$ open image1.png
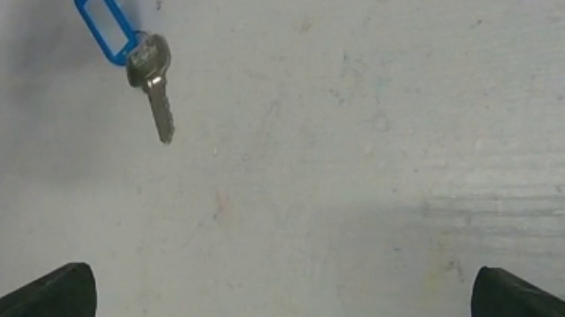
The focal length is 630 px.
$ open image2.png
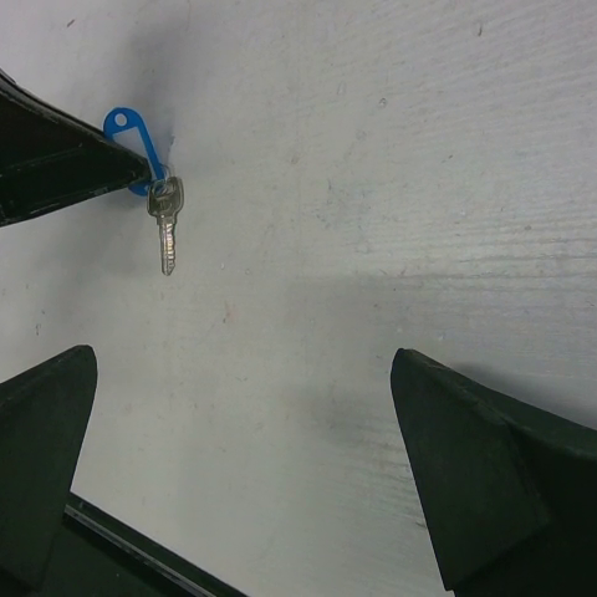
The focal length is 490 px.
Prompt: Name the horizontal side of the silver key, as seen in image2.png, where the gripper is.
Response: right

